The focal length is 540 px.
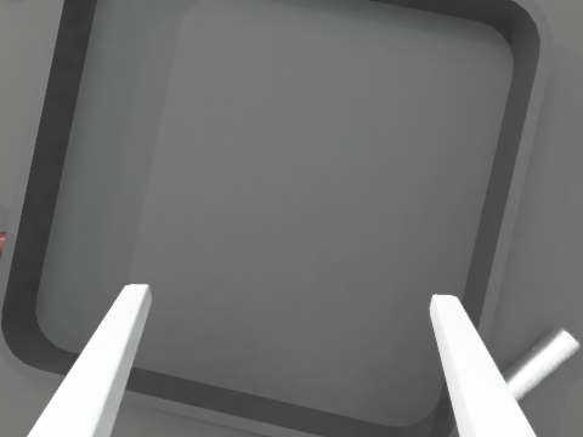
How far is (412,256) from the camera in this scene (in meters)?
0.21

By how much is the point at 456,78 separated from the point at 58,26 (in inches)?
5.94

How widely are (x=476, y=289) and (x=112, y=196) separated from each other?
14.7 cm

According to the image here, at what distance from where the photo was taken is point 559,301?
0.710ft

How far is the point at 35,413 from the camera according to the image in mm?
225

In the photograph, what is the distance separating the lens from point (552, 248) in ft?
0.71

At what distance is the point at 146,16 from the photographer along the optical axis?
8.58 inches

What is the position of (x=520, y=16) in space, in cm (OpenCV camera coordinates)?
(8.1, -7.2, 19.3)

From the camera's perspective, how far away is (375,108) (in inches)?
8.46

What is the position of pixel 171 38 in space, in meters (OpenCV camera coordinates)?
(-0.048, -0.073, 0.218)

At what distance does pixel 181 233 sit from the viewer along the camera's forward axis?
8.61 inches

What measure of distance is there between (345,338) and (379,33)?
12.2 centimetres

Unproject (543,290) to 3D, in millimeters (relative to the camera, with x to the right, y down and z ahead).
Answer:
(100, 29, 216)

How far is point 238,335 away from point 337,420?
5.1 cm

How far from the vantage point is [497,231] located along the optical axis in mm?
192

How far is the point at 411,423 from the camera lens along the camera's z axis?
0.709ft
